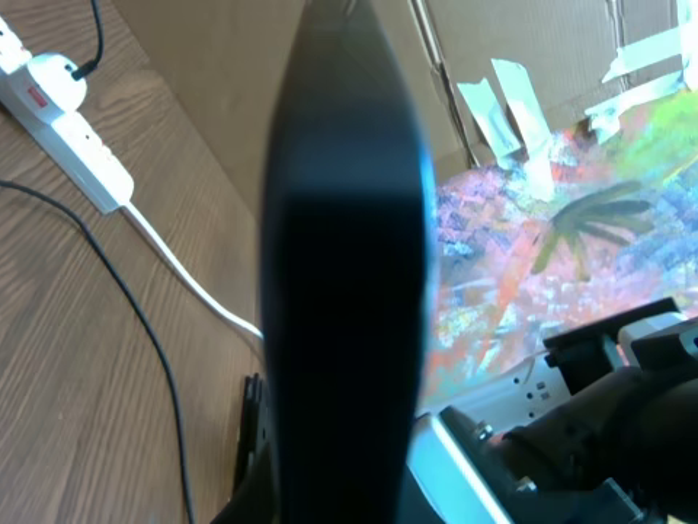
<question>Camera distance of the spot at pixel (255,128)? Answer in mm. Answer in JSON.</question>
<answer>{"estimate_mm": 877}</answer>
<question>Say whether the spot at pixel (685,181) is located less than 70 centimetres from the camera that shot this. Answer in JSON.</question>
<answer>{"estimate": false}</answer>
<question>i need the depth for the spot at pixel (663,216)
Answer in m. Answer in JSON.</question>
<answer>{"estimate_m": 1.10}</answer>
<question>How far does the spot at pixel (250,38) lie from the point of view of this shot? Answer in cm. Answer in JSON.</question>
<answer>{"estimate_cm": 79}</answer>
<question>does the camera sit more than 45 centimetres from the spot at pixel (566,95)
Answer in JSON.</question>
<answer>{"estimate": true}</answer>
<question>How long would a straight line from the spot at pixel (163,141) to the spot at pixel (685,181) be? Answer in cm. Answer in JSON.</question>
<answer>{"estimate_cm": 108}</answer>
